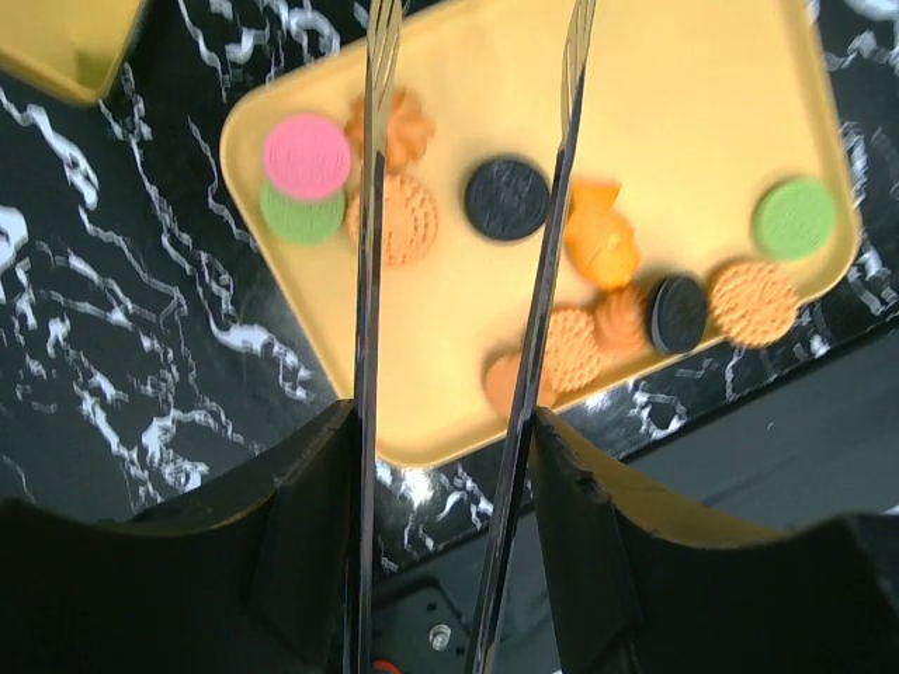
Would the pink cookie at (306, 153) be on the right or left hand side of a person facing the camera head-on? -> Right.
After an up-down flip of the picture, where would the pink cookie at (306, 153) sit relative to the black cookie at (507, 197): right or left? -> Left.
If the robot shifts sideways to the camera's left, does it go away from or toward the orange fish-shaped cookie at (604, 239)? -> Away from.
